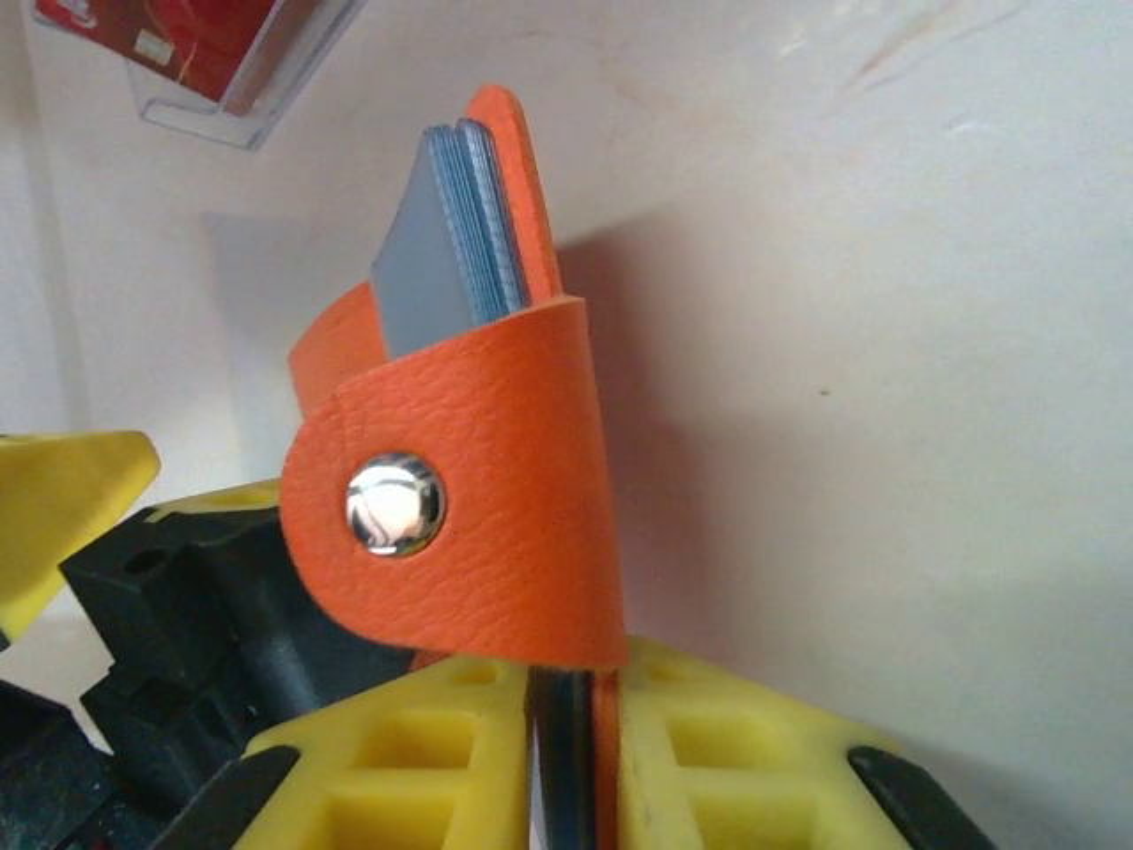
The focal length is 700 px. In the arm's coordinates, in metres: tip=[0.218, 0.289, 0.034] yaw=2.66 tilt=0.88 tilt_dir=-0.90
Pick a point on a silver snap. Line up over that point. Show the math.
Silver snap: pixel (393, 502)
Going straight down, the gripper lands at: (678, 627)
Gap right in the picture ≈ 0.009 m (measured parallel to the ground, though from here the point appears left of the landing spot)
Gap up in the picture ≈ 0.032 m
Picture right, in the arm's axes = (cos(yaw), sin(yaw)) = (cos(2.66), sin(2.66)) = (-0.886, 0.463)
Picture up, in the arm's axes = (-sin(yaw), cos(yaw)) = (-0.463, -0.886)
Move = gap right × picture right + gap up × picture up = 0.009 × (-0.886, 0.463) + 0.032 × (-0.463, -0.886) = (-0.023, -0.024) m
Target = tip + move = (0.218, 0.289) + (-0.023, -0.024) = (0.195, 0.265) m
Distance to move = √((-0.023)² + (-0.024)²) = 0.033 m
Already lined up (within 0.02 m)? 0.033 ≥ 0.02, so no
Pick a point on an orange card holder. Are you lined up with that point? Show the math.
Orange card holder: pixel (478, 479)
Going straight down, the gripper lands at: (678, 627)
Gap right in the picture ≈ 0.014 m (measured parallel to the ground, though from here the point appears left of the landing spot)
Gap up in the picture ≈ 0.033 m
Picture right, in the arm's axes = (cos(yaw), sin(yaw)) = (cos(2.66), sin(2.66)) = (-0.886, 0.463)
Picture up, in the arm's axes = (-sin(yaw), cos(yaw)) = (-0.463, -0.886)
Move = gap right × picture right + gap up × picture up = 0.014 × (-0.886, 0.463) + 0.033 × (-0.463, -0.886) = (-0.028, -0.023) m
Target = tip + move = (0.218, 0.289) + (-0.028, -0.023) = (0.190, 0.266) m
Distance to move = √((-0.028)² + (-0.023)²) = 0.036 m
Lined up (within 0.02 m)? 0.036 ≥ 0.02, so no
